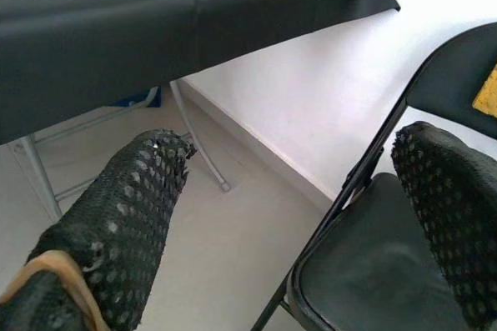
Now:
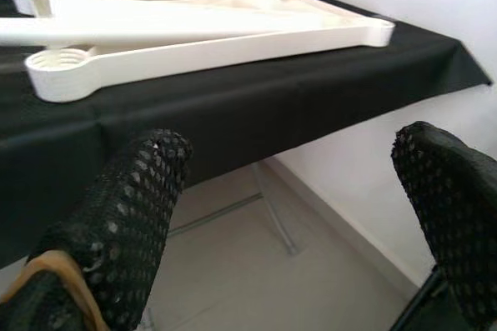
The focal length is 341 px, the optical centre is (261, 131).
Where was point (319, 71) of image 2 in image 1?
out of view
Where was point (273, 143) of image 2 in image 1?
[175, 68]
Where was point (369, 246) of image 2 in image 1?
[298, 176]
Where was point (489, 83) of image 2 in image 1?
[398, 8]
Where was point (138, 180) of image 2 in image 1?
on the gripper
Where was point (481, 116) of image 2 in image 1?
[391, 41]
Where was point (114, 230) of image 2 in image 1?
on the gripper
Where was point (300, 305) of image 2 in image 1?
[233, 235]
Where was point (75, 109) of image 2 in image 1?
out of view
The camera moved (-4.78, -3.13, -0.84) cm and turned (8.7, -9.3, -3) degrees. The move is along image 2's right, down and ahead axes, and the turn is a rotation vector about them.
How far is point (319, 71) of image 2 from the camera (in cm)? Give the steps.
Match in image 1: out of view, so can't triangulate
Estimated depth ≈ 44.3 cm
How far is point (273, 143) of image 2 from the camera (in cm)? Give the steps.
Match in image 1: (175, 68)
Lens distortion: small
Corrected for the turn = (175, 68) rotated by (-8.7, 9.3, 3) degrees = (235, 119)
Disparity in x = 235 - 273 = -38 px
Pixels from centre = 235 - 261 = -26 px
Depth = (focal length × move right - pixels from centre × move ahead) / disparity = (341 × (-4.78) - (-26) × (-0.84)) / (-38) = (-1629.98 - 21.84) / (-38) = -1651.82 / (-38) = 43.5 cm
